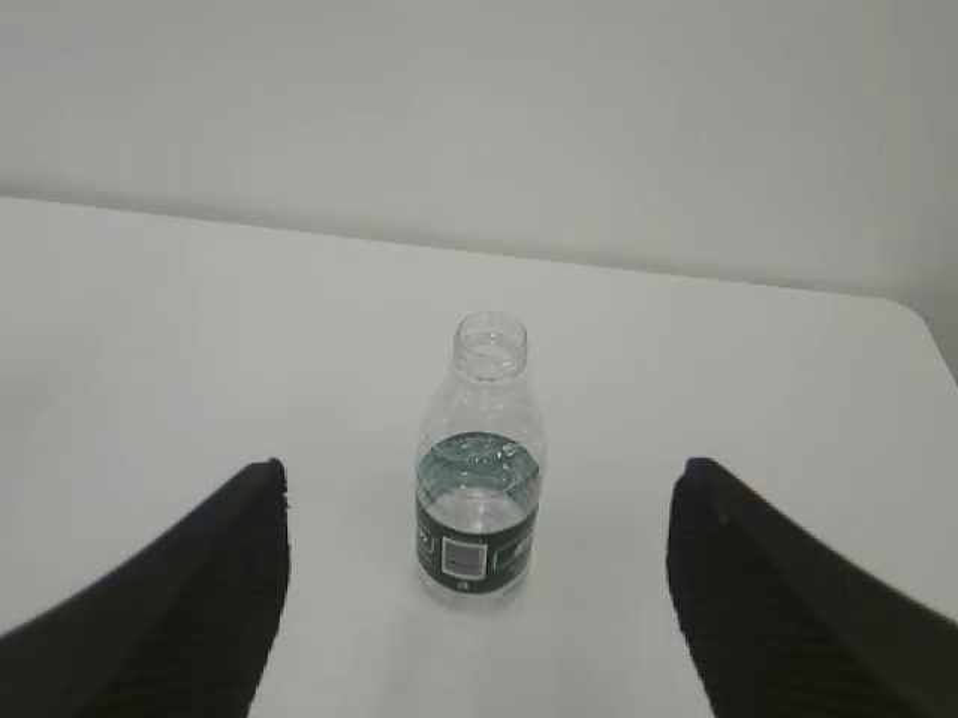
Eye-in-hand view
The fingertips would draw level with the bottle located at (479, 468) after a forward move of 16.4 cm.
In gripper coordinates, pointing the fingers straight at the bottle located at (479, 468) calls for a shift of 0.4 cm to the right and 11.1 cm down.
